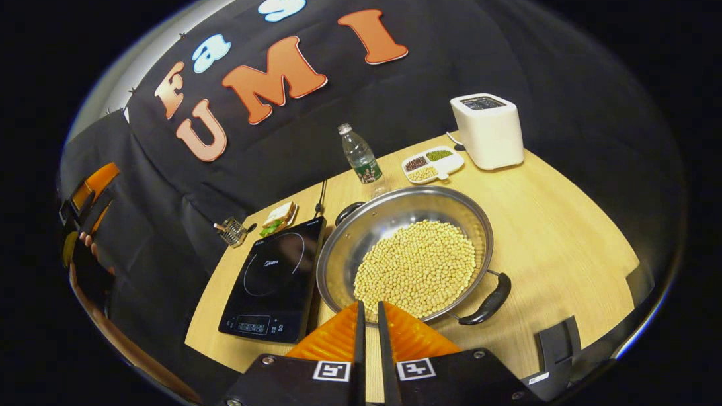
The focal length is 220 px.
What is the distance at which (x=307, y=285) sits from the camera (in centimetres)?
32.3

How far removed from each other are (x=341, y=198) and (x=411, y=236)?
33.8 cm

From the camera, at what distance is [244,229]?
742 millimetres

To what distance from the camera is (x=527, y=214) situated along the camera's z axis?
0.274m

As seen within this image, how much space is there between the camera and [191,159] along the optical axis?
0.714 metres

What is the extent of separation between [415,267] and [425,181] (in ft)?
0.849

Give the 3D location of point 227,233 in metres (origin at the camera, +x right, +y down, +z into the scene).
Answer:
(-0.502, 0.122, 0.680)

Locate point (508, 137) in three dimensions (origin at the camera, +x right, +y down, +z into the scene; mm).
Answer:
(295, -155, 335)

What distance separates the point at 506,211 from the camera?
11.97 inches

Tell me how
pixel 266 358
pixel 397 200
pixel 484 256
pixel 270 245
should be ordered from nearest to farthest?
pixel 266 358
pixel 484 256
pixel 397 200
pixel 270 245

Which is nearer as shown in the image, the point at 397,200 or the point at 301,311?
the point at 301,311

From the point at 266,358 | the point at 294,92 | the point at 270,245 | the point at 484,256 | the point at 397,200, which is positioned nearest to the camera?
the point at 266,358

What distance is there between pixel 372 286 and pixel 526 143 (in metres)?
0.850

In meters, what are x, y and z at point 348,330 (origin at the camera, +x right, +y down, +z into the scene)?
(-0.008, 0.080, 0.098)

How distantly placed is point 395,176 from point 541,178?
1.271ft

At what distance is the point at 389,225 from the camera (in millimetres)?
378

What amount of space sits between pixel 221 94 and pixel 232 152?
0.291 m

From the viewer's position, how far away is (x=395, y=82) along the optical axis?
63.5 cm

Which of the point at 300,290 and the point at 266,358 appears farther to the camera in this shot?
the point at 300,290

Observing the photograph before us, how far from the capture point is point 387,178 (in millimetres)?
609

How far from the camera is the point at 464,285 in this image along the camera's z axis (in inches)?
8.75

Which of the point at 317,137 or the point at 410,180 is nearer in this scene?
the point at 410,180

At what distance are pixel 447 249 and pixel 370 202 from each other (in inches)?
6.45
